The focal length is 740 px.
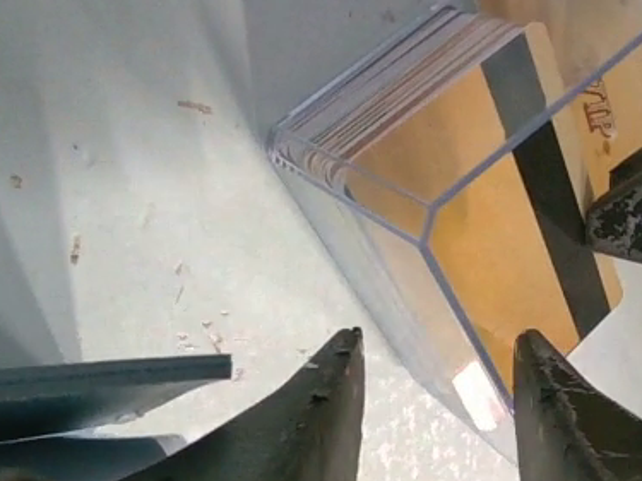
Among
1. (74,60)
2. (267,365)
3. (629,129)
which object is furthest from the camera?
(629,129)

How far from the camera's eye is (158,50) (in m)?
0.151

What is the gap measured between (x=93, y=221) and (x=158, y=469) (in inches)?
3.15

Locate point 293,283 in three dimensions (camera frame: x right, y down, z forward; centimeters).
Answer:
(-0.6, 1.1, 18.3)

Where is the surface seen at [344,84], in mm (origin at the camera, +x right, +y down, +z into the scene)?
(6, -35, 170)

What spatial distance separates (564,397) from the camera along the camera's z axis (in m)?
0.102

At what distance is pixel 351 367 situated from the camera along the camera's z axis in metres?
0.130

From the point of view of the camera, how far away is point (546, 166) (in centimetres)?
16.2

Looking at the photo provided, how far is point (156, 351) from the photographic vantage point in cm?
17.1

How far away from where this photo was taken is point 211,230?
0.168 m

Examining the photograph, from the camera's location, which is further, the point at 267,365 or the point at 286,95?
the point at 267,365

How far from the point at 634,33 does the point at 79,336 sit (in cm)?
17.3

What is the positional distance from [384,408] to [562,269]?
68 millimetres

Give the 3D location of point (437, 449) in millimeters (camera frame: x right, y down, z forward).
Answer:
(37, 66, 229)

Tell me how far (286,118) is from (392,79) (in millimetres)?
26

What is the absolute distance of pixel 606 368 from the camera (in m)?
0.263

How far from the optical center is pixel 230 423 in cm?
10.0

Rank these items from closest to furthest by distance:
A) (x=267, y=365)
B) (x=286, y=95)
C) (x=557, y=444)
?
(x=557, y=444) < (x=286, y=95) < (x=267, y=365)

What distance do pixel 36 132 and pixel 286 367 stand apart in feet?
0.265

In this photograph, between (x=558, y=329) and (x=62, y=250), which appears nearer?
(x=62, y=250)

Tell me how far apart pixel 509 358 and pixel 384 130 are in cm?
7.0

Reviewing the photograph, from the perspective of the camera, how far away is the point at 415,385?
216 mm
